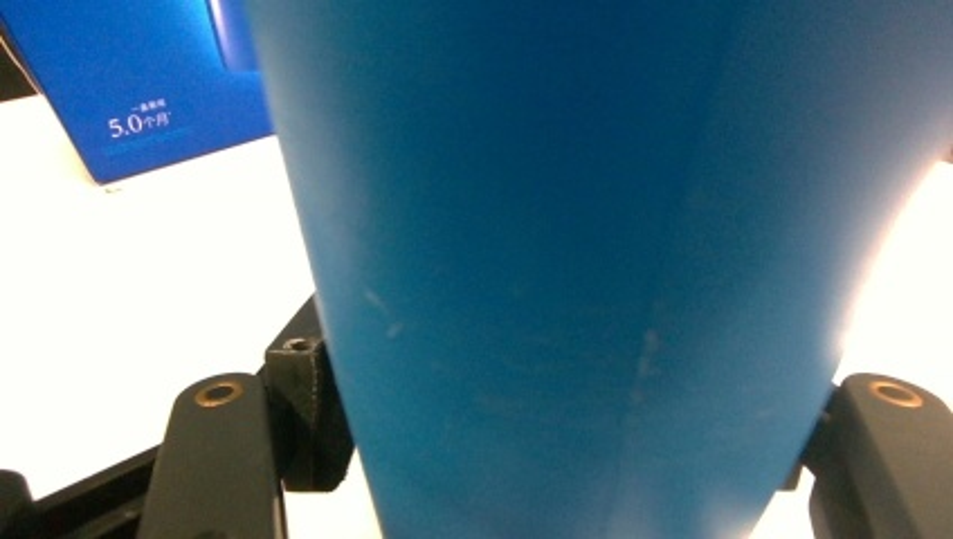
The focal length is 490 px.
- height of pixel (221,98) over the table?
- It's 3.3cm up.
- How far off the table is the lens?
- The camera is at 14.2cm.
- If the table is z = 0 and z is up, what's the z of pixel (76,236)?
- Its height is 0.0cm.
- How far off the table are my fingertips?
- I'd estimate 6.6cm.
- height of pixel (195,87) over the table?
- It's 4.3cm up.
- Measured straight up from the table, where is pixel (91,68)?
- It's 6.4cm up.
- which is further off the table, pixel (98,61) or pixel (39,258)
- It's pixel (98,61).
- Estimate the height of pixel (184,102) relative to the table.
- It's 3.6cm up.
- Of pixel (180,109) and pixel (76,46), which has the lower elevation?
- It's pixel (180,109).
